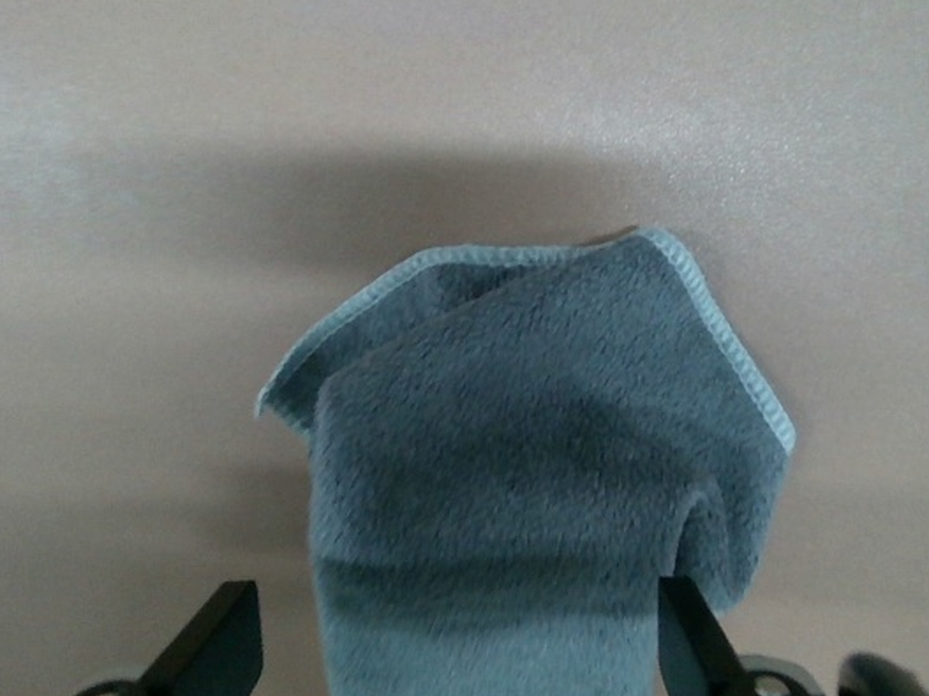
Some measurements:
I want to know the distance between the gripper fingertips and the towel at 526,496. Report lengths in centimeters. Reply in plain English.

The distance separating the towel at 526,496 from the fingertips is 2.7 centimeters.

